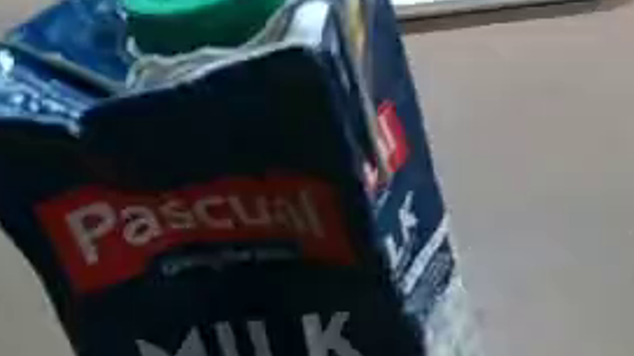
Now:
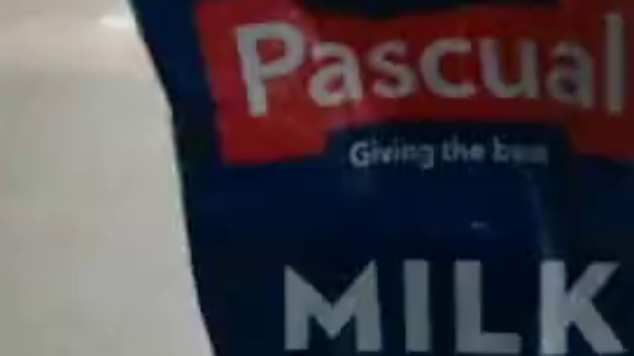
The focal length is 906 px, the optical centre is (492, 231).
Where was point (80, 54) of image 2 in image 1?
out of view
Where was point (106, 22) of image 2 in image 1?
out of view
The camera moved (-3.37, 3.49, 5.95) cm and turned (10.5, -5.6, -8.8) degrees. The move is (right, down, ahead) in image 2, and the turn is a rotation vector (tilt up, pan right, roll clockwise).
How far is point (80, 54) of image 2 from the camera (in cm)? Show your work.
In image 1: out of view, so can't triangulate
Depth: about 63.0 cm
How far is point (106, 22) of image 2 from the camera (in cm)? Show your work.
In image 1: out of view, so can't triangulate
Depth: about 69.6 cm
